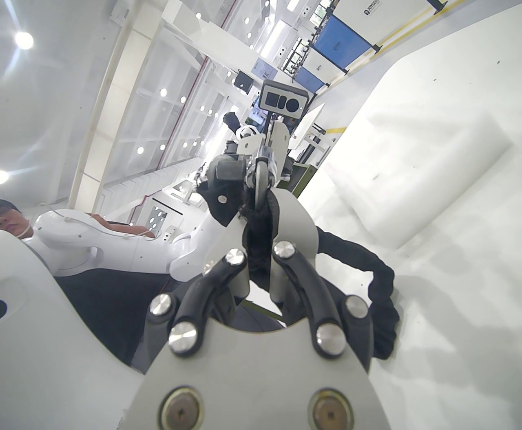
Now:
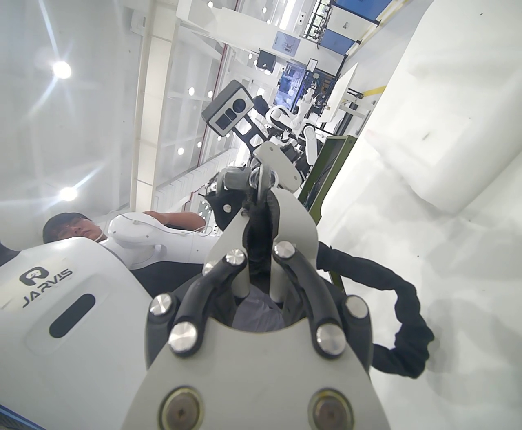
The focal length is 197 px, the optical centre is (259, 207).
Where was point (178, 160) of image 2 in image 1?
[136, 159]
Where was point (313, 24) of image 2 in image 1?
[291, 60]
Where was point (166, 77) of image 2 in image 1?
[139, 73]
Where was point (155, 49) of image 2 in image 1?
[132, 42]
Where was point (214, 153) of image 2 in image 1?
[177, 159]
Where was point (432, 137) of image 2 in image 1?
[381, 179]
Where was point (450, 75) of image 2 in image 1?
[401, 128]
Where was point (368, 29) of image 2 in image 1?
[337, 75]
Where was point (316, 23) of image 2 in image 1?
[293, 59]
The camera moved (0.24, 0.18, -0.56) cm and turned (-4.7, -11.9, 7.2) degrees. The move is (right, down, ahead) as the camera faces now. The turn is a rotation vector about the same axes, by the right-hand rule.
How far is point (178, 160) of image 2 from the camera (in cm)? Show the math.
Match in image 1: (136, 159)
Lens distortion: small
With the camera's turn undone = (136, 159) rotated by (4.7, 11.9, -7.2) degrees = (180, 160)
Parallax in x = 180 − 178 = 2 px, too small to triangulate
Depth ≈ 565.8 cm
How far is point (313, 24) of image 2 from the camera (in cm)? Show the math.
Match in image 1: (291, 60)
Lens distortion: too large to triangulate
Depth ≈ 473.8 cm
